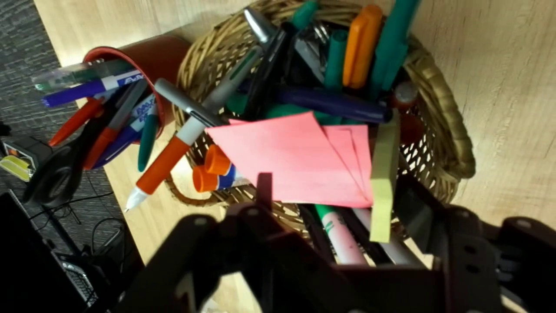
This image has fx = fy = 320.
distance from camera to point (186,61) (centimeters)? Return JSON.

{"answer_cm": 19}

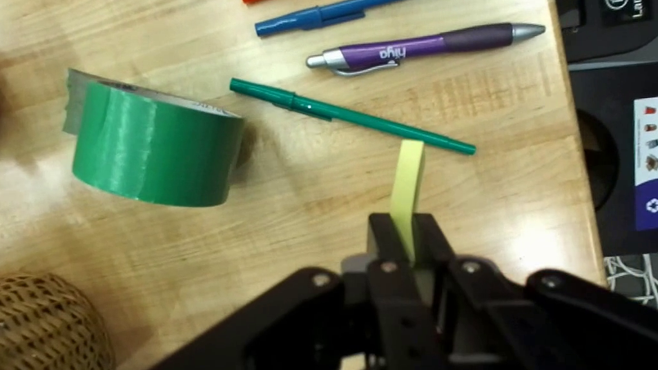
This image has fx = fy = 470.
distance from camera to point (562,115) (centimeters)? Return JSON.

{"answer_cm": 29}

